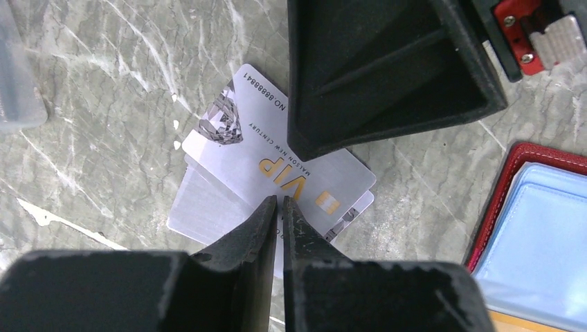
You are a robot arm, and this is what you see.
**Question:** Right or left: which way to slide the gripper toward the red card holder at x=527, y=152? Return JSON.
**Answer:** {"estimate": "right"}

**Question:** Along the line the hand is pointing, how far ahead of the fingertips does the red card holder lie, in inches? Return JSON.
**Answer:** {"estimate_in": 0.7}

